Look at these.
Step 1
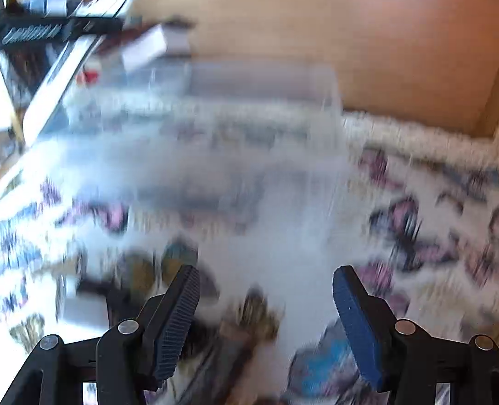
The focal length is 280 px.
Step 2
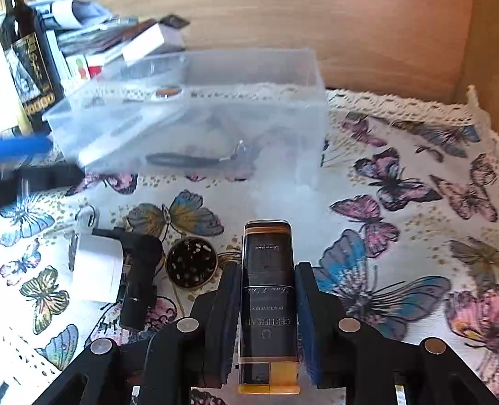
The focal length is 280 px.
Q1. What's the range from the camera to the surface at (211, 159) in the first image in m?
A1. approx. 0.268 m

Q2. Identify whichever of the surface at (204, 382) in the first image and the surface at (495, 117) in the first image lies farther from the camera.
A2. the surface at (495, 117) in the first image

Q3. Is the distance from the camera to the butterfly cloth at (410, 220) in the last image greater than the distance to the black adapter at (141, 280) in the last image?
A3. yes

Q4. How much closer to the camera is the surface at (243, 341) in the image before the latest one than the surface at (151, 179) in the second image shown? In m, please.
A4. 0.099 m

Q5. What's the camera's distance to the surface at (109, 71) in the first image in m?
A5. approx. 0.321 m

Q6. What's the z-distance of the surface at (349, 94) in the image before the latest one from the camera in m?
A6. approx. 0.348 m

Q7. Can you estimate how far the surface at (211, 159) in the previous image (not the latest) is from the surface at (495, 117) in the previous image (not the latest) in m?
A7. approx. 0.355 m

